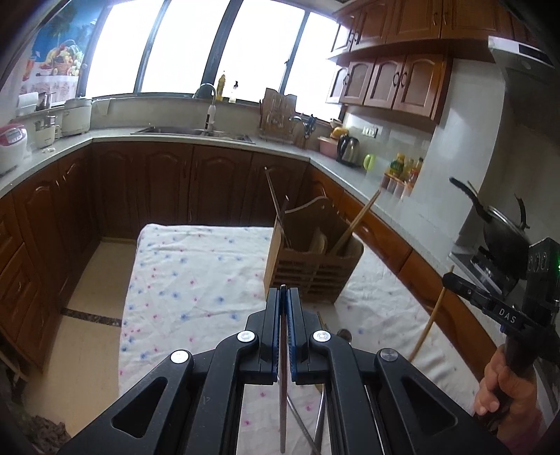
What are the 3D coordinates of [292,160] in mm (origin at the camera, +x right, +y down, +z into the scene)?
(56, -491, 1283)

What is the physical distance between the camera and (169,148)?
1033 millimetres

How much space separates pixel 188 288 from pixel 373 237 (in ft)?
2.167

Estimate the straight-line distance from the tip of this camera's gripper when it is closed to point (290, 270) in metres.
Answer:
0.224

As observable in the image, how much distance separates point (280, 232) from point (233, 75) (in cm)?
181.3

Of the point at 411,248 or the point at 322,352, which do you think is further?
the point at 411,248

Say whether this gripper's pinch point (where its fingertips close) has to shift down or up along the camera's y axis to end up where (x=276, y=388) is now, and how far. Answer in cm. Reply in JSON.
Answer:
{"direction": "down", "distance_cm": 17.3}

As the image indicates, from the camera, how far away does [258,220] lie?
1.480m

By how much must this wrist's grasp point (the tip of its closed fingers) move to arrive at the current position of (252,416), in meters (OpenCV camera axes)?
(-0.040, 0.192, 0.075)

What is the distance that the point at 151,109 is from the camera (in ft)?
4.107

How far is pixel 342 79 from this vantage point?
1362 mm

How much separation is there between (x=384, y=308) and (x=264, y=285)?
0.277 meters

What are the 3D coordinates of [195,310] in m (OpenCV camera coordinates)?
(-0.146, 0.119, 0.325)

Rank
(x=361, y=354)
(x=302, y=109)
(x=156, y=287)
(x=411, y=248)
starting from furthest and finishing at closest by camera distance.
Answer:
(x=302, y=109)
(x=411, y=248)
(x=156, y=287)
(x=361, y=354)

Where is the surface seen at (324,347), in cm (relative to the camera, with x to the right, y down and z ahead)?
(1.4, 3.7, 6.7)

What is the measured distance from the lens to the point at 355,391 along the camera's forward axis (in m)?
0.046

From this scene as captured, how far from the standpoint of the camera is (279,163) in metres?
1.273

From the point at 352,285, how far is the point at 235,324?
289mm

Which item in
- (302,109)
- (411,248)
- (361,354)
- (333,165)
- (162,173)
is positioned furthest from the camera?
(302,109)

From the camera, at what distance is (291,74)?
1.533 m

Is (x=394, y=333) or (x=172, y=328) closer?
(x=172, y=328)

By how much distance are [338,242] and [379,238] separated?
1.376 feet

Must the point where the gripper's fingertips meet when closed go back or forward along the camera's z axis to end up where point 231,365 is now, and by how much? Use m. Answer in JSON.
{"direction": "back", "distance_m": 0.074}

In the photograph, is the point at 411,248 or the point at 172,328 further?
the point at 411,248

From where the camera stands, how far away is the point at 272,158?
124.4 cm

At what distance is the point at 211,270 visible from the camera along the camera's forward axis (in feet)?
1.361

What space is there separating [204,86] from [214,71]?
0.779ft
